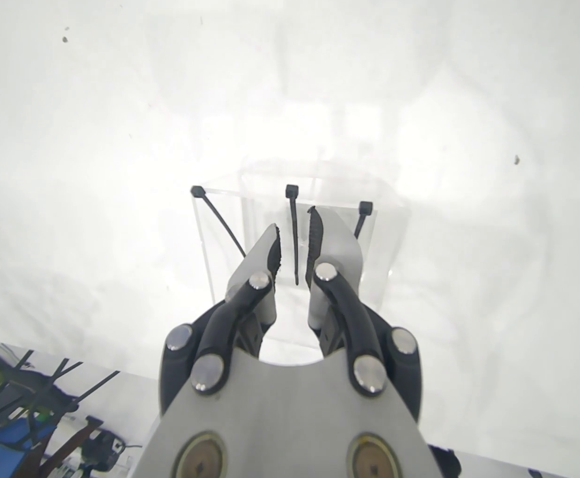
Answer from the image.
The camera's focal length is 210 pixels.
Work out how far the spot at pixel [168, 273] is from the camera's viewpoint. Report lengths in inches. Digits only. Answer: 7.7
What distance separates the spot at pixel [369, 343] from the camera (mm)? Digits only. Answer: 64
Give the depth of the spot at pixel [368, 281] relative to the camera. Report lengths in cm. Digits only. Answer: 14.4
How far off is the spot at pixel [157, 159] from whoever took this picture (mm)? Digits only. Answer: 135
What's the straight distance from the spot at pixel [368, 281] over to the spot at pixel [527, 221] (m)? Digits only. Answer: 0.091
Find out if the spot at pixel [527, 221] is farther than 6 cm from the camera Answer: Yep.
